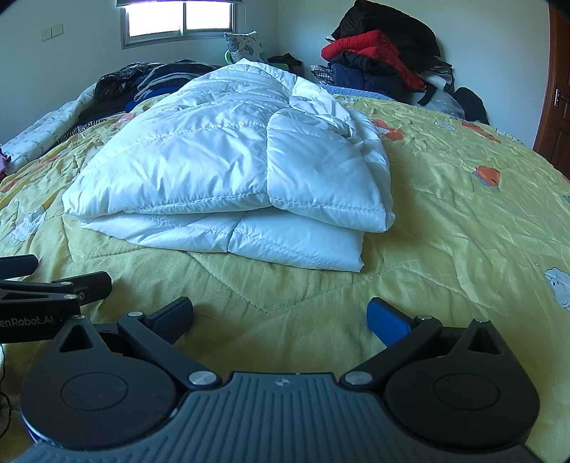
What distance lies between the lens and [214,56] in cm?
190.1

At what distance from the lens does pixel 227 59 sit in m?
1.78

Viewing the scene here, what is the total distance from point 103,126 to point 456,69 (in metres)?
2.17

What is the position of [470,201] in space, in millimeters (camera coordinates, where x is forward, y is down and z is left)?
(269, -48, -238)

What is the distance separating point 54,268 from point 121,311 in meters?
0.11

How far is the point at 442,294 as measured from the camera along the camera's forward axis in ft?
0.59

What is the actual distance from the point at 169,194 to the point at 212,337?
0.336ft

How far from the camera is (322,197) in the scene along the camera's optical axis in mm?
169

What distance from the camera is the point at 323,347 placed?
154 mm

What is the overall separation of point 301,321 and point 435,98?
1781 millimetres

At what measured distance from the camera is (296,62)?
7.226 ft

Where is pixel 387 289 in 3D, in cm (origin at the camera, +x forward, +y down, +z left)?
(18.6, 3.8, -7.9)

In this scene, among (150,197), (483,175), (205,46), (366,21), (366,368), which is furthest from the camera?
(205,46)

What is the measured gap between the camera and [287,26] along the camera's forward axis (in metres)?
2.11

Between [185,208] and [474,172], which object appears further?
[474,172]

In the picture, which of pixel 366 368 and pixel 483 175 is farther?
pixel 483 175

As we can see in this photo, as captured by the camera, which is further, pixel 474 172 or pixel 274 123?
pixel 474 172

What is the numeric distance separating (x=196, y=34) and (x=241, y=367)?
8.242 feet

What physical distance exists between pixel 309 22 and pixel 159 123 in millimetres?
2676

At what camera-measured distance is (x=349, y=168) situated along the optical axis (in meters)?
0.18

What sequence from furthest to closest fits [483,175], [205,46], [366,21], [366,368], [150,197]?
[205,46] → [366,21] → [483,175] → [150,197] → [366,368]

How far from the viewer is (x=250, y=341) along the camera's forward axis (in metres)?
0.16

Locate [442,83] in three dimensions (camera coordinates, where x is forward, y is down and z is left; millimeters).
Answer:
(1263, -1006, -1040)
